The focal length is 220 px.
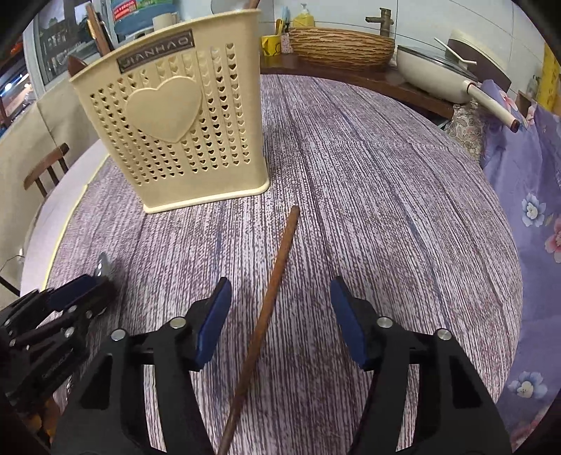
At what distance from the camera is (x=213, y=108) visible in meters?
0.13

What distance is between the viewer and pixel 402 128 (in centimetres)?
28.3

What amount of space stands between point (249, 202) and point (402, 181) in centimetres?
16.3

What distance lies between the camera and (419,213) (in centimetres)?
17.5

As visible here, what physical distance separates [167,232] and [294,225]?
0.370 feet

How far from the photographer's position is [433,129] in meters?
0.29

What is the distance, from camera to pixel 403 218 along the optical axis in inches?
6.86

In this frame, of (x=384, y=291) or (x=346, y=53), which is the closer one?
(x=384, y=291)

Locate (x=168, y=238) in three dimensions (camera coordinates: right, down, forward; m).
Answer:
(-0.099, 0.011, 0.171)

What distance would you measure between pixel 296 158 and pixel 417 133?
8.81 inches

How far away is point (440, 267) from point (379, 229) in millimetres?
65

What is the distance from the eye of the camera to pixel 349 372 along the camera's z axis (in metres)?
0.11

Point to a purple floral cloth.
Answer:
(526, 168)

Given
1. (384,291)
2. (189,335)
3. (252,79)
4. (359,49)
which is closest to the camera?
(189,335)

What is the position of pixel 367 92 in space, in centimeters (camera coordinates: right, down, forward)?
(19.1, -29.7, 38.3)

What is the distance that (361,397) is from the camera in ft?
0.31

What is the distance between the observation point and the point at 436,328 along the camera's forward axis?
11.3cm

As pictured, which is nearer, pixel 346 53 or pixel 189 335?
pixel 189 335
